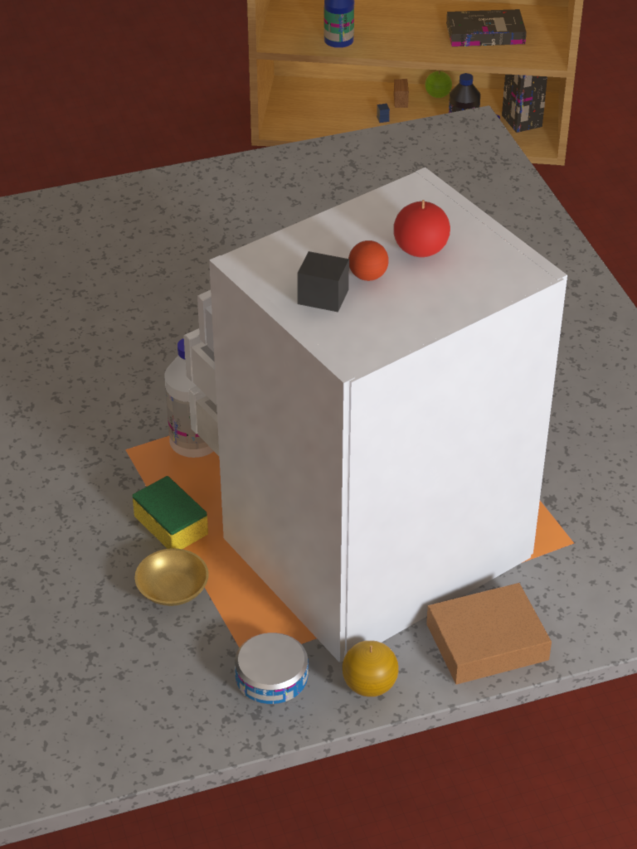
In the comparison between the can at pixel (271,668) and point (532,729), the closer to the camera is the can at pixel (271,668).
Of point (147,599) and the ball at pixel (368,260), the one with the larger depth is point (147,599).
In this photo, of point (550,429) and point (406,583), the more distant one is point (550,429).
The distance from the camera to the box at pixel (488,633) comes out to 208 centimeters.
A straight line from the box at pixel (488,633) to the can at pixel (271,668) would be 26 centimeters long.
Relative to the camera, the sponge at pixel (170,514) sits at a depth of 222 centimeters.
